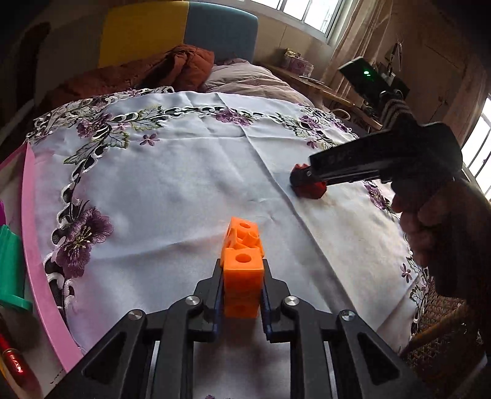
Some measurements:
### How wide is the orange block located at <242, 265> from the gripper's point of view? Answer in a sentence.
It measures about 20 mm.

